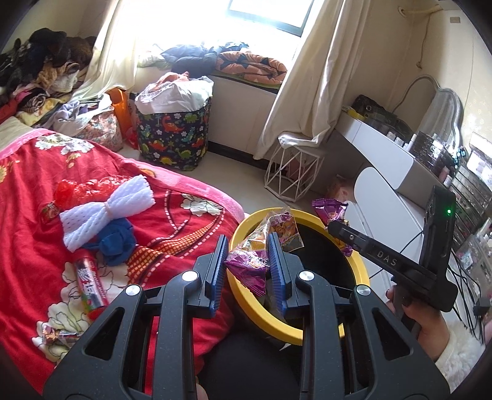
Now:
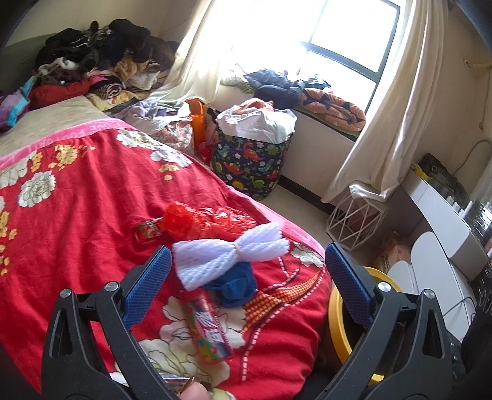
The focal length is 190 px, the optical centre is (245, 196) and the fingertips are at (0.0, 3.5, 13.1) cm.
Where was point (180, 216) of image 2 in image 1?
[64, 191]
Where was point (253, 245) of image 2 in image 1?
[118, 200]
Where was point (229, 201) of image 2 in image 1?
[120, 170]
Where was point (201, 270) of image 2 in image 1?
[77, 231]
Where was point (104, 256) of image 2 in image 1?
[23, 242]
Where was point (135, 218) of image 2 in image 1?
[42, 205]
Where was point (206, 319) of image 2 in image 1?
[84, 274]
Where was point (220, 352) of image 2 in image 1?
[94, 304]
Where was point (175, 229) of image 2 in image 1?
[63, 203]
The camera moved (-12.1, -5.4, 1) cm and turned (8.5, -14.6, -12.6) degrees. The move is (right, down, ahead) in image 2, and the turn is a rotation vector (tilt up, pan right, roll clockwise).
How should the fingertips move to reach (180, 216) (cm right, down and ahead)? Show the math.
Same point in image 1: (64, 191)
Lens distortion: too large to triangulate
Depth ≈ 23.5 cm
Right of the camera ≈ -8.5 cm
Down from the camera ≈ 2.7 cm
Offset = (right, down, depth) - fingertips = (-8.5, 2.7, 23.5) - (0.0, 3.5, 13.1) = (-8.5, -0.8, 10.4) cm
Between the fingers? no
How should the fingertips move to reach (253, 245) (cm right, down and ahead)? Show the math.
Same point in image 1: (118, 200)
Lens distortion: too large to triangulate
Depth ≈ 23.6 cm
Right of the camera ≈ 1.1 cm
Down from the camera ≈ 6.3 cm
Offset = (right, down, depth) - fingertips = (1.1, 6.3, 23.6) - (0.0, 3.5, 13.1) = (1.1, 2.8, 10.5) cm
Between the fingers? no
